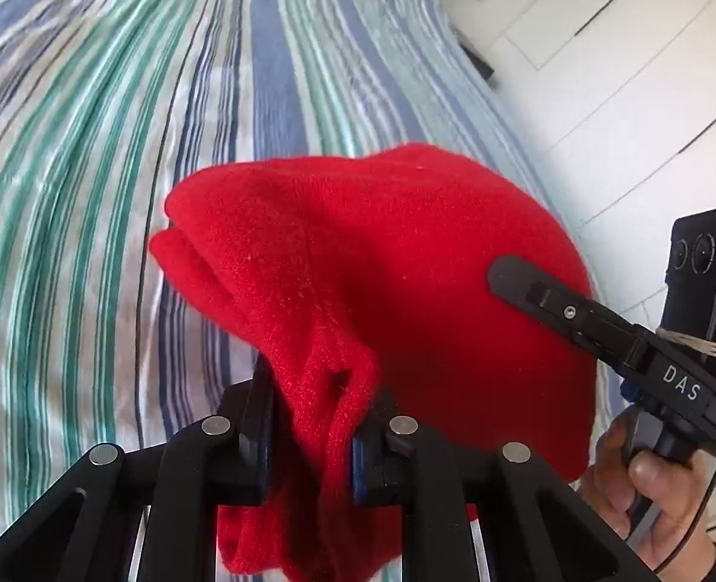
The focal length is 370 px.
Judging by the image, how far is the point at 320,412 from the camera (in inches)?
3.45

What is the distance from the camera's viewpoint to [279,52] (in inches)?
15.95

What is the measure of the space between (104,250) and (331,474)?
7.38 inches

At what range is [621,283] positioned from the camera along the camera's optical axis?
124.1 cm

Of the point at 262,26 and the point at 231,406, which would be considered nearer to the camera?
the point at 231,406

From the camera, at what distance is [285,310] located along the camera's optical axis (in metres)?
0.102

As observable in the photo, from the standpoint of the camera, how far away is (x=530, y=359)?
0.519ft

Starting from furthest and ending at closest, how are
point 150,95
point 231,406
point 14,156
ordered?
point 150,95 > point 14,156 > point 231,406

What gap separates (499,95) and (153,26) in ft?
6.475

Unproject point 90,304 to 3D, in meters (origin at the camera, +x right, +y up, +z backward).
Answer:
(-0.145, -0.010, -0.166)

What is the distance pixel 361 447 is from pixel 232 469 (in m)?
0.028

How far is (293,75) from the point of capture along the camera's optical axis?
1.271ft

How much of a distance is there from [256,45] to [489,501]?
500 millimetres

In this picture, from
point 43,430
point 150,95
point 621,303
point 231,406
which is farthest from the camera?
point 621,303

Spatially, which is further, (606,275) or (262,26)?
(606,275)

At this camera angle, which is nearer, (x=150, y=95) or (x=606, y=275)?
(x=150, y=95)

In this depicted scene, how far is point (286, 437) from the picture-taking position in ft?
0.299

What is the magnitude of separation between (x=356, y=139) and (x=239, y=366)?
285mm

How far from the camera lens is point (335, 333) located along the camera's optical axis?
0.099 m

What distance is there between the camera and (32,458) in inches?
4.48

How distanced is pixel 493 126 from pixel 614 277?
0.933 metres

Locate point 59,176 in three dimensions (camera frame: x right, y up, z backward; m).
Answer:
(-0.190, 0.071, -0.174)

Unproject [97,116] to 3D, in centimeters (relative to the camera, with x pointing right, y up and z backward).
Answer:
(-19.4, 13.0, -20.6)
